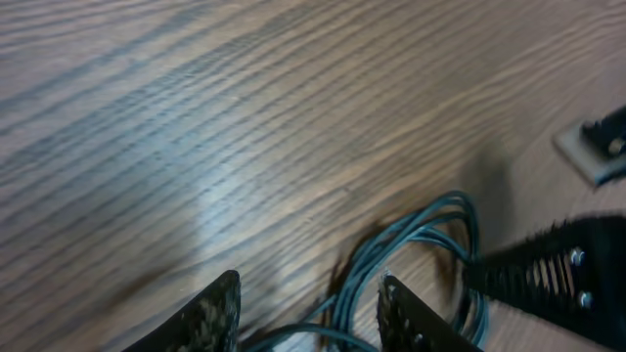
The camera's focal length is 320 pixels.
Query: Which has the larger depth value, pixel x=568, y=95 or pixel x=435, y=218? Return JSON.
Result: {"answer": "pixel x=568, y=95"}
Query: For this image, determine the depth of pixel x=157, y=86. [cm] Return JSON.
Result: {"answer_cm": 16.2}
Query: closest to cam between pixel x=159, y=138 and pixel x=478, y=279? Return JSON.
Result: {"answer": "pixel x=159, y=138"}
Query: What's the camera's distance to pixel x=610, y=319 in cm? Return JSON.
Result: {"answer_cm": 15.3}
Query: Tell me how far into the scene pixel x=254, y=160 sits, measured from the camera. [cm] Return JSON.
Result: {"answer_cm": 18.0}
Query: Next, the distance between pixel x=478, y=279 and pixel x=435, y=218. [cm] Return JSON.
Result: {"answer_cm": 4.8}
